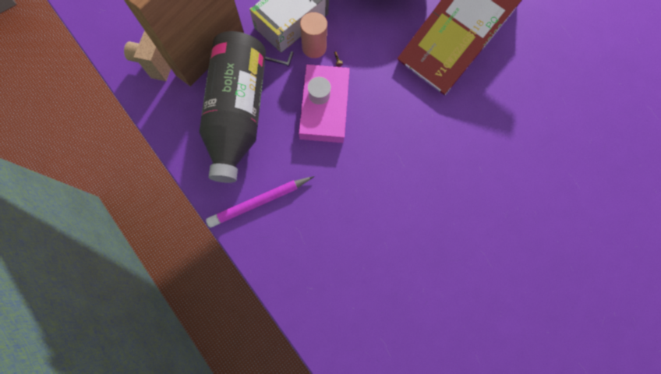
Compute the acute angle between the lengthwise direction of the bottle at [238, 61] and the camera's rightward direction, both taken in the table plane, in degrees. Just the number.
87
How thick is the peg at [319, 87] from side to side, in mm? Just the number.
28
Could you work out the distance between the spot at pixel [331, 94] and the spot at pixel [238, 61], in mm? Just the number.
116
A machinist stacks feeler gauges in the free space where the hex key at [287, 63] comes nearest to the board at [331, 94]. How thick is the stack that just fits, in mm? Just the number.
24
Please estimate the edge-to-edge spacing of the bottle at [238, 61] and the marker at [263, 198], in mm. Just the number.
26
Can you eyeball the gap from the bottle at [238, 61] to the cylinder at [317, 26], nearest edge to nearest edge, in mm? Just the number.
49
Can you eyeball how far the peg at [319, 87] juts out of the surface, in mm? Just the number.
18
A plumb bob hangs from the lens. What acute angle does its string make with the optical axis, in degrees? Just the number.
15
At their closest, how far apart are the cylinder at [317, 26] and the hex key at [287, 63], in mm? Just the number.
12
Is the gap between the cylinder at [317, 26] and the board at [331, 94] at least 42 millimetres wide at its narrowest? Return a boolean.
false
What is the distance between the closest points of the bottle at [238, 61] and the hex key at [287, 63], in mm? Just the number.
8
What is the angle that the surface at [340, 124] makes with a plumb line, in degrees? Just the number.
90
